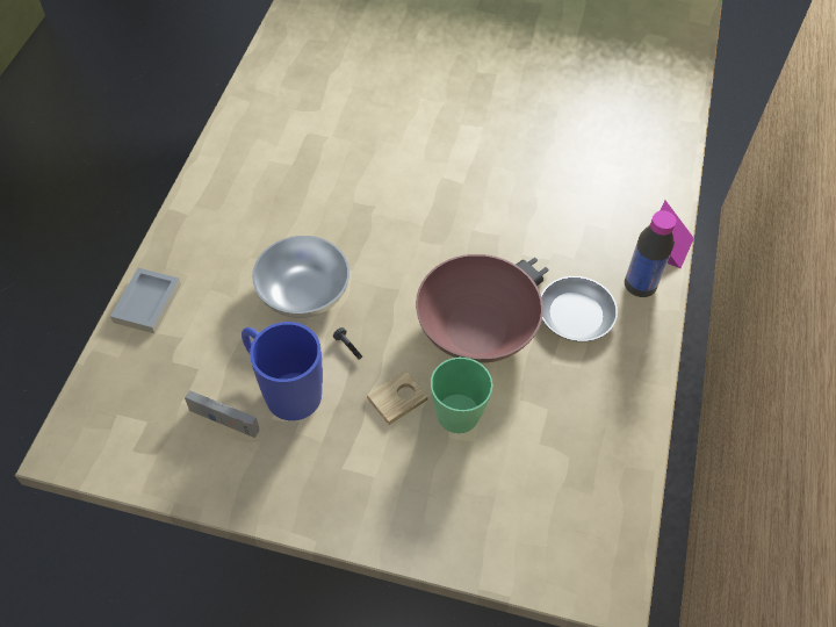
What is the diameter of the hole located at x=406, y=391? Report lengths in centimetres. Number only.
2.4
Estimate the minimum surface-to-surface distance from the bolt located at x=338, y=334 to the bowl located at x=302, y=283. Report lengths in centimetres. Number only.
2.9
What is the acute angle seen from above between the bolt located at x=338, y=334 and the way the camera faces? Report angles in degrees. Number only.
40
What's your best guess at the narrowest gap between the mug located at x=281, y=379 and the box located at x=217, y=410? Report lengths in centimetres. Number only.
2.4
